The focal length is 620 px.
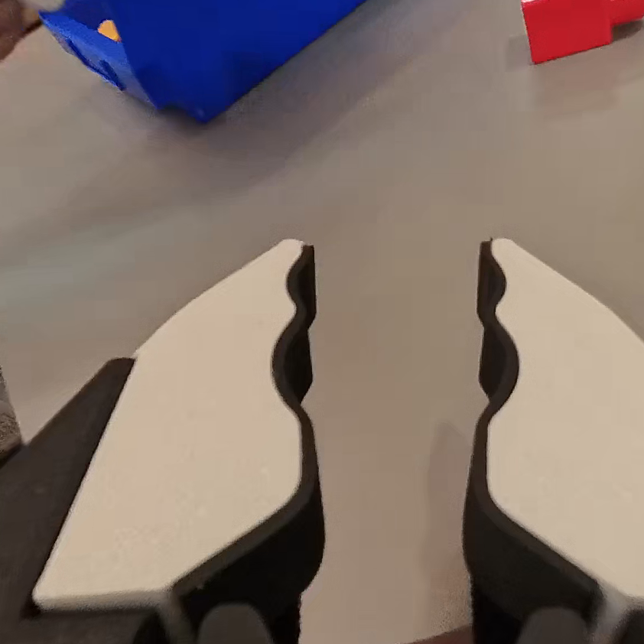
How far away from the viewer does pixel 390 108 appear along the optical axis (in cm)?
32.1

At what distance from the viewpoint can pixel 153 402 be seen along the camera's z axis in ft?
0.292

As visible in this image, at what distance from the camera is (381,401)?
21.5cm

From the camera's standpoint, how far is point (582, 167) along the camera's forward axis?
0.237 meters

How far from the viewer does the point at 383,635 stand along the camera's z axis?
6.72 inches

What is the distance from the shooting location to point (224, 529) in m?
0.071

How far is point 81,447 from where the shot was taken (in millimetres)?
83

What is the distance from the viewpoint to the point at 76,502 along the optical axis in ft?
0.251
